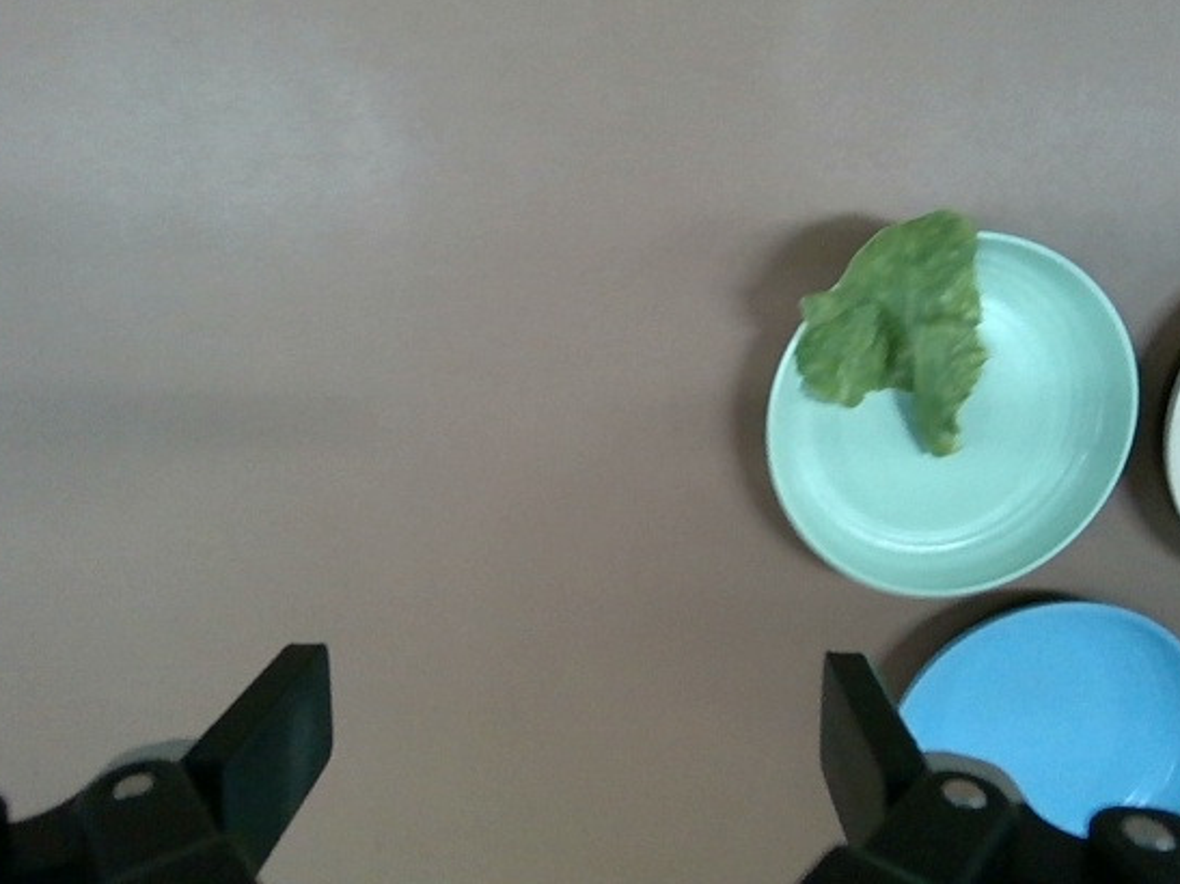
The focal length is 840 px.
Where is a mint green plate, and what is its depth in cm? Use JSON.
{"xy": [913, 522], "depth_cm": 46.5}
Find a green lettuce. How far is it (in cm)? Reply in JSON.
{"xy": [898, 318], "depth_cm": 42.5}
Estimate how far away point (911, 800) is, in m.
0.10
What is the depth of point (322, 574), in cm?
46.4
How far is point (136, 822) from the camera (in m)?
0.10
